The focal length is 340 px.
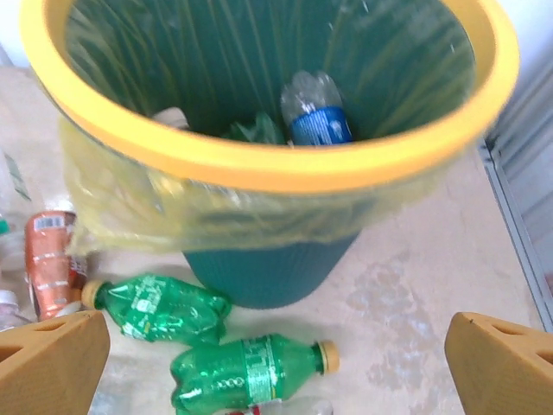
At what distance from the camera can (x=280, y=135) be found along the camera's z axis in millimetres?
324

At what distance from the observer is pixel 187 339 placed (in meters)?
0.341

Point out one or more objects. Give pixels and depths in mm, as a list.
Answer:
- blue label (315, 112): 318 mm

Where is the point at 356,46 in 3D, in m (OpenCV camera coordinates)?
(0.076, -0.148, 0.315)

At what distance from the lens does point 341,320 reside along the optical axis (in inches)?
15.63

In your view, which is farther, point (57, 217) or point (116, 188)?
point (57, 217)

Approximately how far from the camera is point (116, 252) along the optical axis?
16.71 inches

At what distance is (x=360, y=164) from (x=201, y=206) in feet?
0.219

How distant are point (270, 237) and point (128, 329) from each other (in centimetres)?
23.5

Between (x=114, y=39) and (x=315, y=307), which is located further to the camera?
(x=315, y=307)

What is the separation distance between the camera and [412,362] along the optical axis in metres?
0.376

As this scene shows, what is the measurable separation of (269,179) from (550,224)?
0.548 m

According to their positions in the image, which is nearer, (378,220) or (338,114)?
(378,220)

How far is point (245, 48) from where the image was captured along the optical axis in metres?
0.340

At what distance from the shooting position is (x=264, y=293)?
33.9cm

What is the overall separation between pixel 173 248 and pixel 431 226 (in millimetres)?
394

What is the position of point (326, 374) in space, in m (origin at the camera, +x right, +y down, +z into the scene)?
(0.055, 0.182, 0.363)

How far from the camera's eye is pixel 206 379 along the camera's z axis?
0.304 meters
